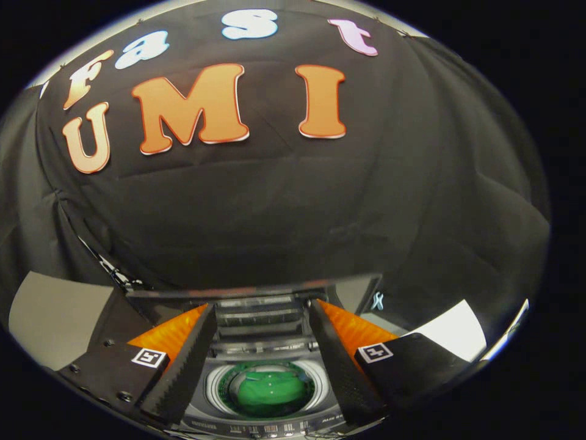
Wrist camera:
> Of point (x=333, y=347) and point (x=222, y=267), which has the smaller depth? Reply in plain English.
Between point (x=222, y=267) and point (x=333, y=347), the nearer to the camera turns out to be point (x=333, y=347).
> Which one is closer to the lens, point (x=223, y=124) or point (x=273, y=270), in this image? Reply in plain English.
Comparing point (x=223, y=124) and point (x=273, y=270), the smaller distance from the camera belongs to point (x=223, y=124).
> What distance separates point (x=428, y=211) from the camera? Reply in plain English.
Looking through the camera, point (x=428, y=211) is about 30.9 inches away.
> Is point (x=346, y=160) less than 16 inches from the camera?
No.
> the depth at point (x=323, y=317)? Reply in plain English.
Point (x=323, y=317) sits 4.8 inches from the camera.
